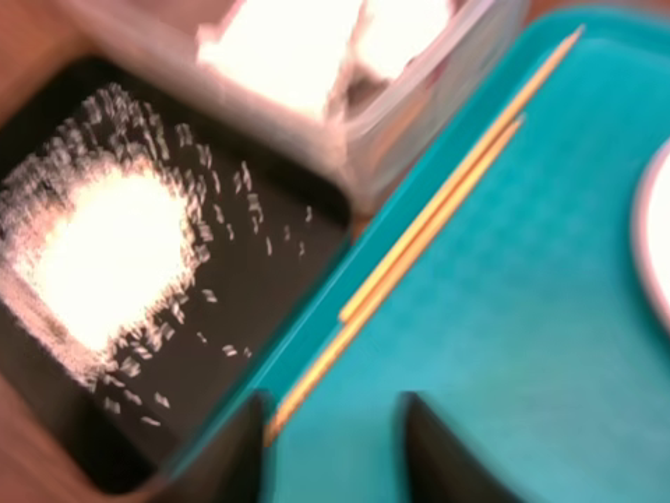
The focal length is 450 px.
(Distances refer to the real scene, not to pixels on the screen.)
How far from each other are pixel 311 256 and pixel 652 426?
188mm

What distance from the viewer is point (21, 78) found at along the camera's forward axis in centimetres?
40.6

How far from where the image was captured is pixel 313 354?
0.798ft

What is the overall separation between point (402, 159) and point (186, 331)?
0.161 m

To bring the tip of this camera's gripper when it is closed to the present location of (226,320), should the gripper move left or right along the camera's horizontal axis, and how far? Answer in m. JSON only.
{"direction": "left", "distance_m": 0.063}

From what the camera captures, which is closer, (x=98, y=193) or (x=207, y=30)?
(x=98, y=193)

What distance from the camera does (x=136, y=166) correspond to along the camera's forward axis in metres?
0.327

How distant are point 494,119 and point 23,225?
0.334 meters

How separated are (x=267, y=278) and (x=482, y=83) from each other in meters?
0.178

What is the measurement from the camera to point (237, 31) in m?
0.284

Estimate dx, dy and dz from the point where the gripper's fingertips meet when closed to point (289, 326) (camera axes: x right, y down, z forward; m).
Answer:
(-0.024, 0.006, 0.151)

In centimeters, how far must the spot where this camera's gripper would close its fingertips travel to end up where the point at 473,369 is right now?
15.4

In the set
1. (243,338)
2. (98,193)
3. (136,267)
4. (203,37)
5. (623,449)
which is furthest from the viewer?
(203,37)

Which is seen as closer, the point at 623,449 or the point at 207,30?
the point at 623,449

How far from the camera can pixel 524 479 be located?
206 mm

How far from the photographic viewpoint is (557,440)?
0.210 m

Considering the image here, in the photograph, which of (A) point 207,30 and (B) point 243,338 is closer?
(B) point 243,338

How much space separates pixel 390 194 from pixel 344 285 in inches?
2.46

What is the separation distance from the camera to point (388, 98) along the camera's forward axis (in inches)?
7.66

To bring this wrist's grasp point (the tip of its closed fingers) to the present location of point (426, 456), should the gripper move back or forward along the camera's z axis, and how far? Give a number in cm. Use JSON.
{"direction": "back", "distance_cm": 2.1}

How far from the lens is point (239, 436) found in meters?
0.073

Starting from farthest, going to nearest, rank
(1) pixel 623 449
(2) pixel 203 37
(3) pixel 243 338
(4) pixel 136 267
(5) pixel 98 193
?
(2) pixel 203 37, (5) pixel 98 193, (4) pixel 136 267, (3) pixel 243 338, (1) pixel 623 449

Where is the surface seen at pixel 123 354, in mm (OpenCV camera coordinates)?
(-126, 61, 269)

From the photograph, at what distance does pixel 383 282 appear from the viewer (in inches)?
9.89

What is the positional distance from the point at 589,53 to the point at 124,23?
288 millimetres

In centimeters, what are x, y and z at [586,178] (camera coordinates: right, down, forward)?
(14.5, -4.2, 26.0)

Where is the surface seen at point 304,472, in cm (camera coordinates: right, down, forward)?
(-1.5, 11.0, 22.4)
